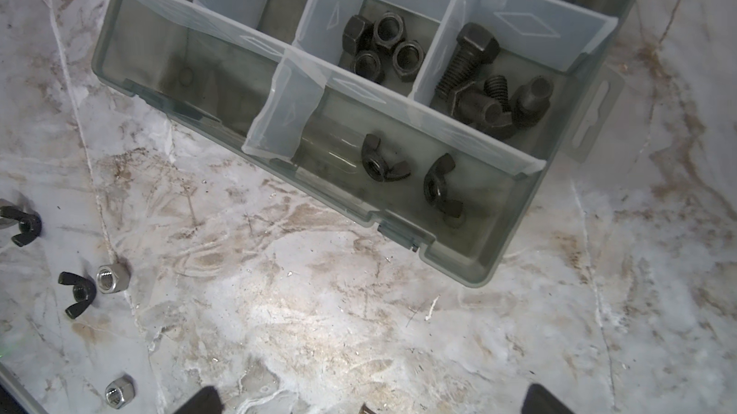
Toward the nut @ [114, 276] in the image: is the black bolt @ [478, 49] moved up or down? down
Toward which side of the frame must the smoky-grey organizer box @ [248, 85] be moved to get to the nut? Say left or right. left
Quick one: is the nut closer to the lens than the black bolt, or farther? farther
Horizontal position check: is the black bolt right or left of the nut in the image? right
gripper needs to close in on the smoky-grey organizer box @ [248, 85] — up or down in the frame? up
